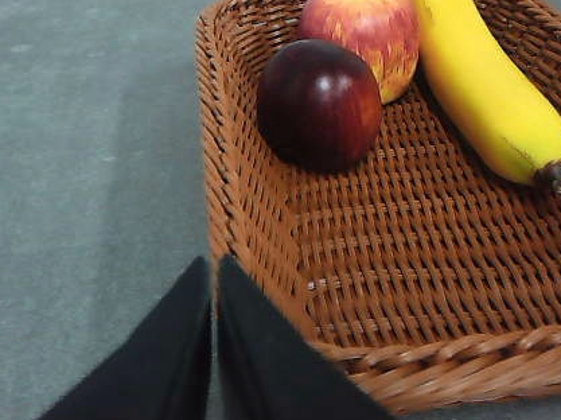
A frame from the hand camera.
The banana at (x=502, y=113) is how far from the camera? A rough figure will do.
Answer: 0.29 meters
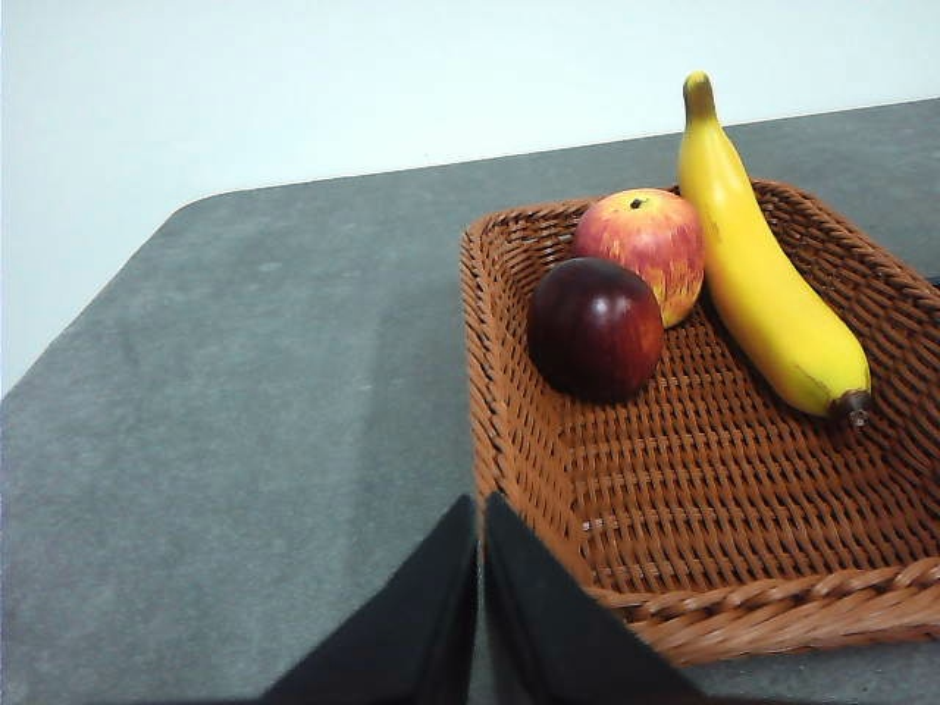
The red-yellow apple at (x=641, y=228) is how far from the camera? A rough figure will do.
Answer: 0.33 meters
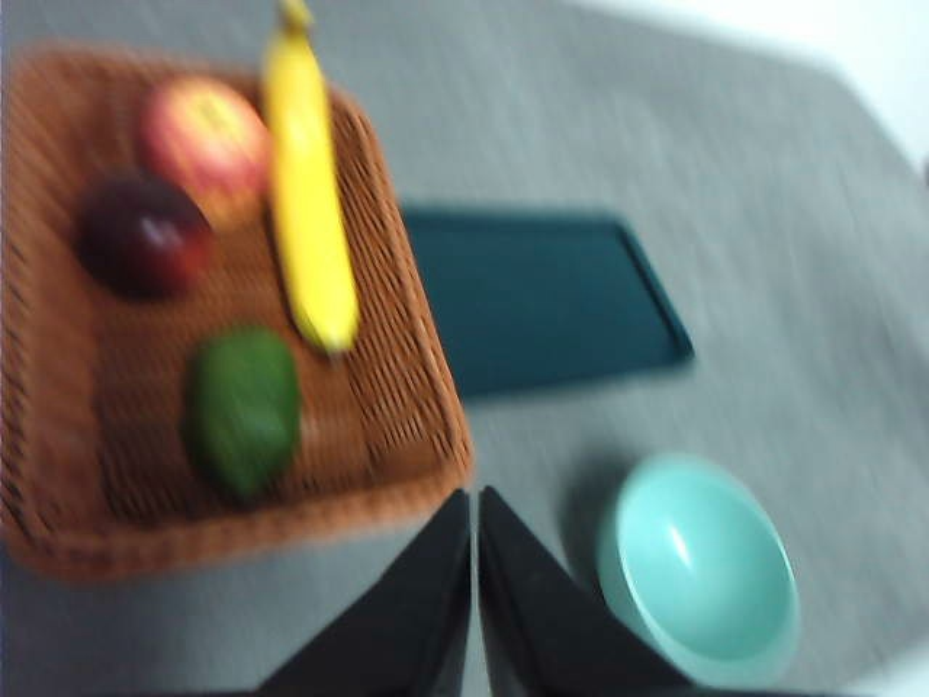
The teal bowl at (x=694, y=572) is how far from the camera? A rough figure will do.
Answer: 0.42 meters
